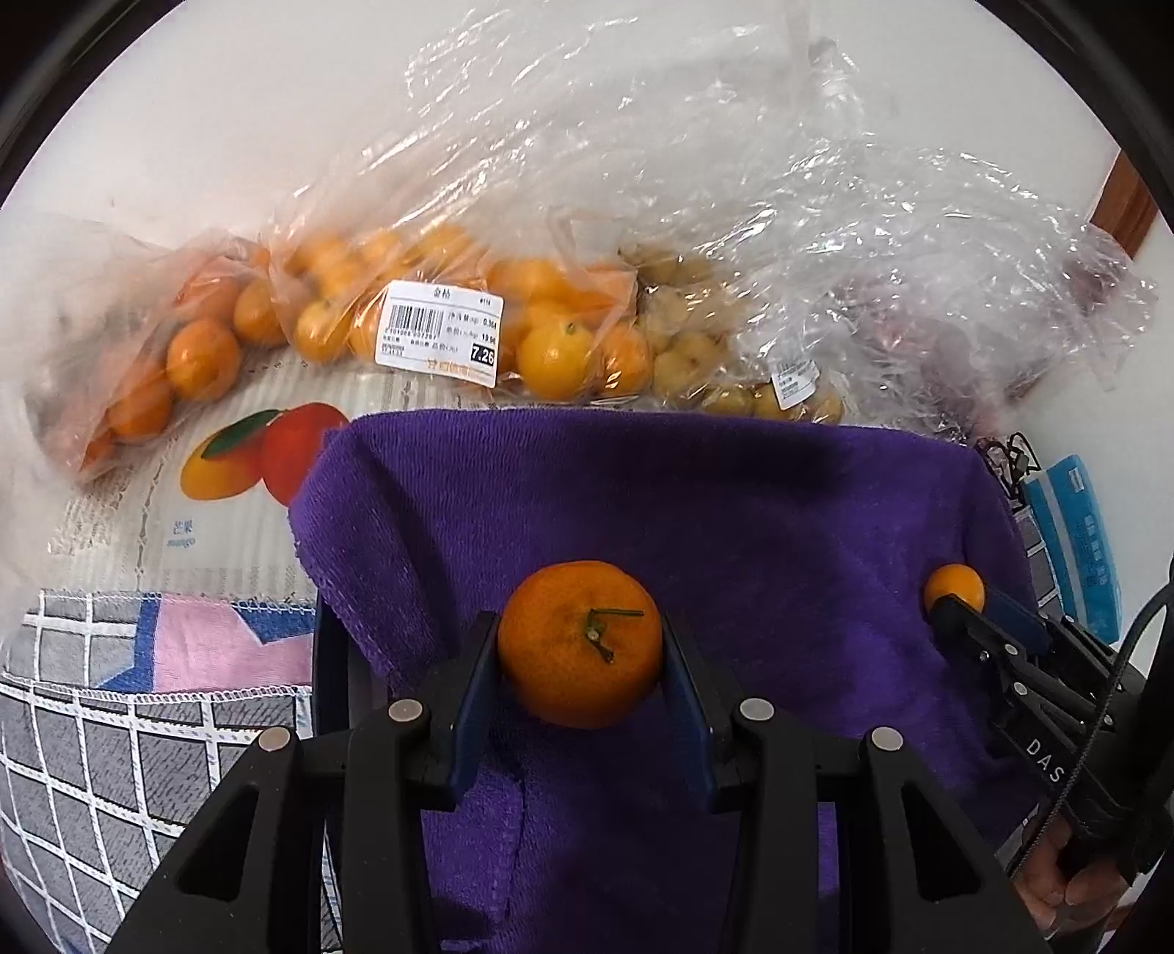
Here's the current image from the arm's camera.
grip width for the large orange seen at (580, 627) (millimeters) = 37
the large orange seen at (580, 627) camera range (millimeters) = 94
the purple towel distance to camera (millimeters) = 167
